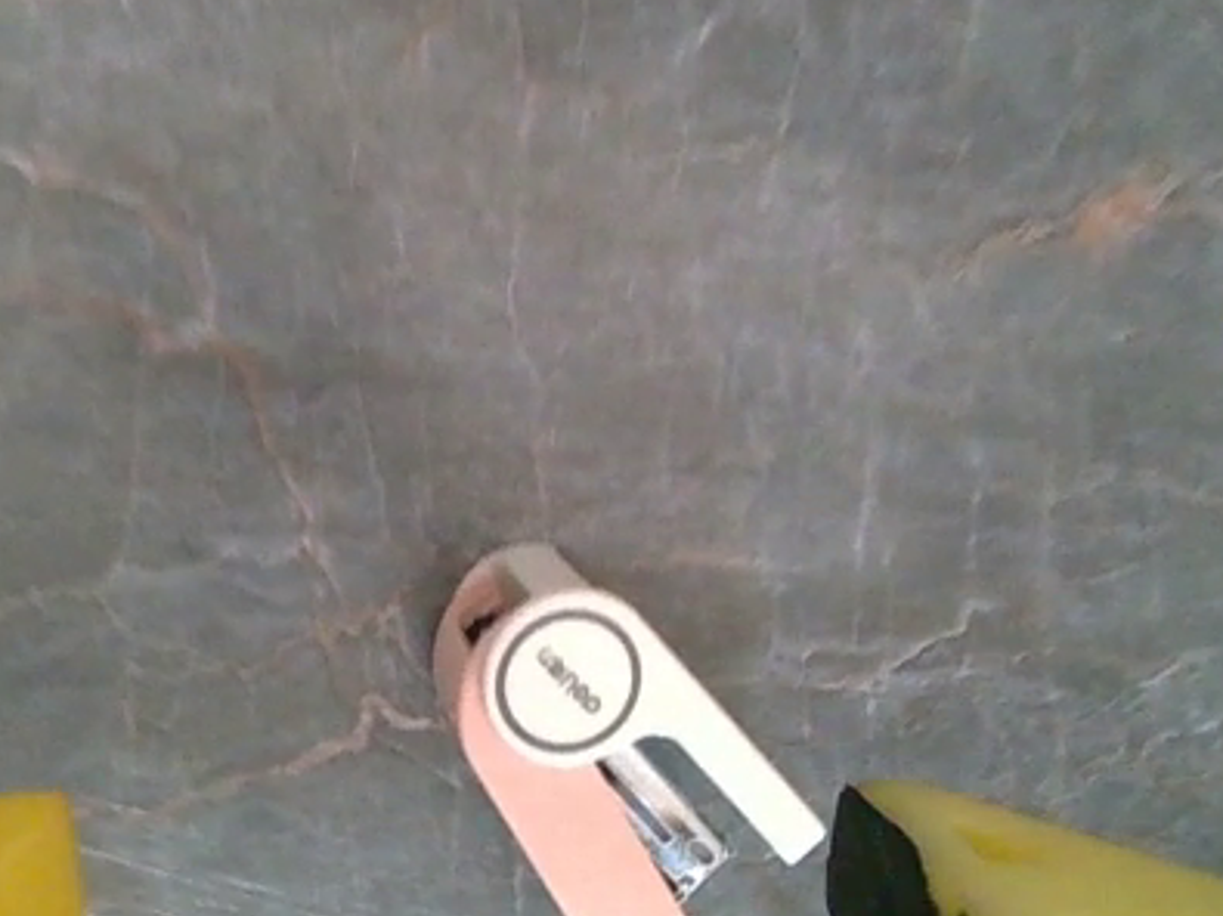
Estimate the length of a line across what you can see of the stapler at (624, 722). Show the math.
Physical span: about 3.4 cm
Endpoints: (506, 816), (689, 672)
Span in the image = sqrt((689 - 506)^2 + (816 - 672)^2) = 233 px
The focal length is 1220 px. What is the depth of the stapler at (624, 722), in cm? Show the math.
Depth = focal length * physical span / span in the image = 1220 * 3.4 / 233 = 17.8 cm
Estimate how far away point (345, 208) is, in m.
0.185
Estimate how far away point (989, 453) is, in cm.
21.0
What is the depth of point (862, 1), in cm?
19.7
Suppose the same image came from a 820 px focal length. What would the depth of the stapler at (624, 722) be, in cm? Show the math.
Depth = focal length * physical span / span in the image = 820 * 3.4 / 233 = 12.0 cm
